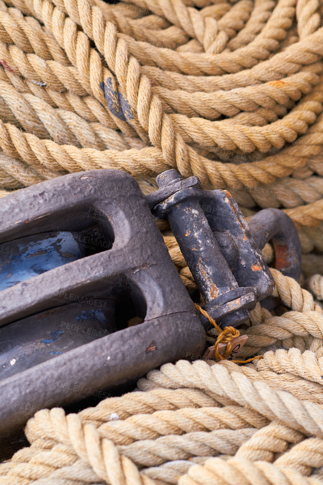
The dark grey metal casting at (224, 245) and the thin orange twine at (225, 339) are 0.093 metres apart.
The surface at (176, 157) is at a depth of 0.610 metres.
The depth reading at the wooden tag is 0.513 metres.
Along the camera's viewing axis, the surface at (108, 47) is 0.595 metres out.
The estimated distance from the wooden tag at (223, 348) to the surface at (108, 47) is 0.360 metres.
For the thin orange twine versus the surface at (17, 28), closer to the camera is the thin orange twine.
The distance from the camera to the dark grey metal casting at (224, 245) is 0.523 metres.
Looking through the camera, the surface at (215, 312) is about 0.490 metres away.
